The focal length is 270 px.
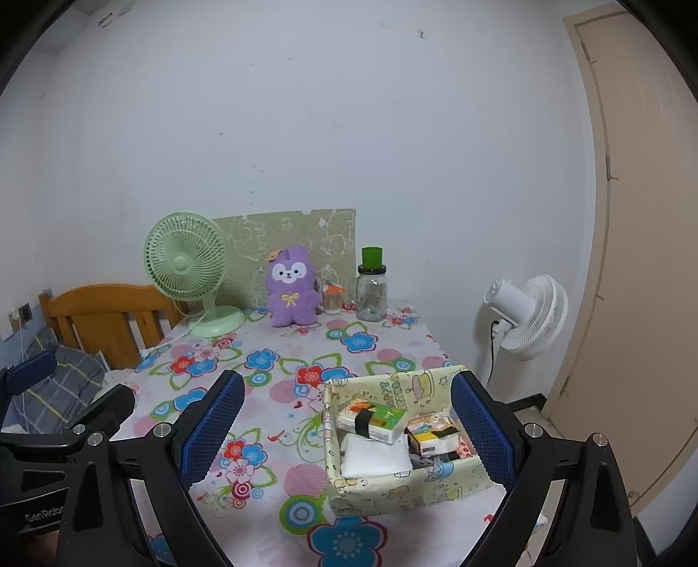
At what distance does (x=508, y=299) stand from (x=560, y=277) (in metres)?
0.47

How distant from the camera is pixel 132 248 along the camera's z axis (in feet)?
2.27

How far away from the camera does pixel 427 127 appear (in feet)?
2.15

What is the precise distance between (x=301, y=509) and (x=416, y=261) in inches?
28.52

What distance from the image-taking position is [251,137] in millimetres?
630

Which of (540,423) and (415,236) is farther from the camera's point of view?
(540,423)

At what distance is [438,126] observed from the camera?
655mm

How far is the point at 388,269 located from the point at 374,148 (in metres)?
0.37

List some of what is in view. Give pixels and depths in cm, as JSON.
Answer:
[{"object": "yellow patterned fabric box", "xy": [406, 441], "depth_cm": 27.6}, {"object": "white floor fan", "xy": [524, 314], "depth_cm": 68.5}]

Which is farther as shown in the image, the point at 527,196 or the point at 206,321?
the point at 527,196

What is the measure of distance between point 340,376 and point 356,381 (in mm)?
166

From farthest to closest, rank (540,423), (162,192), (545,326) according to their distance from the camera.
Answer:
(540,423) > (162,192) > (545,326)

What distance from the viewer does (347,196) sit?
0.72 m

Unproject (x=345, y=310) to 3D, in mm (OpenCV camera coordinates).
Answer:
(-3, 33, 776)

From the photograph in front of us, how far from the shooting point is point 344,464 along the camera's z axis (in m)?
0.23

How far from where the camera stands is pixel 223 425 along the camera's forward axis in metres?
0.08

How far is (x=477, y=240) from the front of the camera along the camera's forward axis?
79.4cm

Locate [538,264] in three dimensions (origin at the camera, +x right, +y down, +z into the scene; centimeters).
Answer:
(74.1, -13.5, 84.1)
